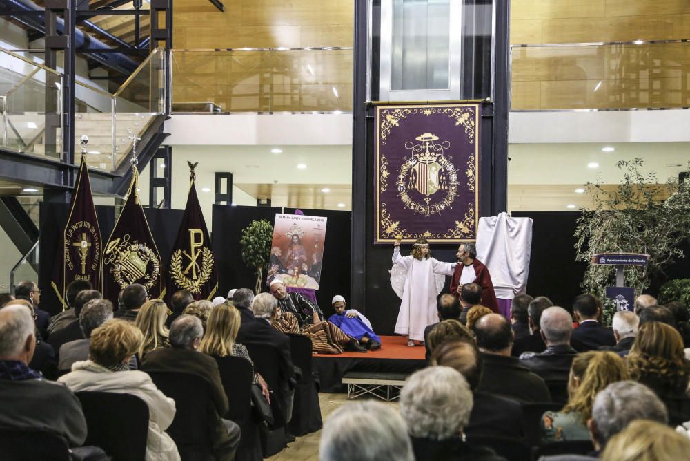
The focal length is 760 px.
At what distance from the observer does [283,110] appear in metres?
11.1

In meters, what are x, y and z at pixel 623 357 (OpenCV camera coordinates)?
(1.37, 0.63, 3.77)

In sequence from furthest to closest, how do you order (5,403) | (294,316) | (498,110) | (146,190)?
(146,190) > (498,110) > (294,316) > (5,403)

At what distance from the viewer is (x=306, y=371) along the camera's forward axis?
5793 mm

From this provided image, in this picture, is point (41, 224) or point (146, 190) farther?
point (146, 190)

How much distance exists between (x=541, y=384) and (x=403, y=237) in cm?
648

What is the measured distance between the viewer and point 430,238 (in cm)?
977

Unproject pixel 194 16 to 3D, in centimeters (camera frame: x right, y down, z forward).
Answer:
(-291, -412, 1474)

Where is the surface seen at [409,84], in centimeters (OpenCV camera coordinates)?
(87, -196, 1027)

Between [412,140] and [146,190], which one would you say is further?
[146,190]

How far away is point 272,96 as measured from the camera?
1120cm

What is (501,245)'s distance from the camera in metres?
8.59

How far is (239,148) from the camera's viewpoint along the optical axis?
11641mm

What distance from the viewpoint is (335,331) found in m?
8.11

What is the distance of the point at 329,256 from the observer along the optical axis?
1110cm

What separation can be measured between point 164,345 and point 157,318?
0.53 ft

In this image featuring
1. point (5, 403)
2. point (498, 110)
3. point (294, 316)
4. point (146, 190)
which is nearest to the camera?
point (5, 403)

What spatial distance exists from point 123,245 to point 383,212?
3.25 metres

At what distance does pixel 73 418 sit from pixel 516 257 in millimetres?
6423

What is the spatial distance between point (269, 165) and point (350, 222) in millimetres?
2141

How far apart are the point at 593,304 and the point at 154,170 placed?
8.11 metres

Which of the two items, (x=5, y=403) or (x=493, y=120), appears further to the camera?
(x=493, y=120)

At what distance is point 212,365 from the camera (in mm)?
3766
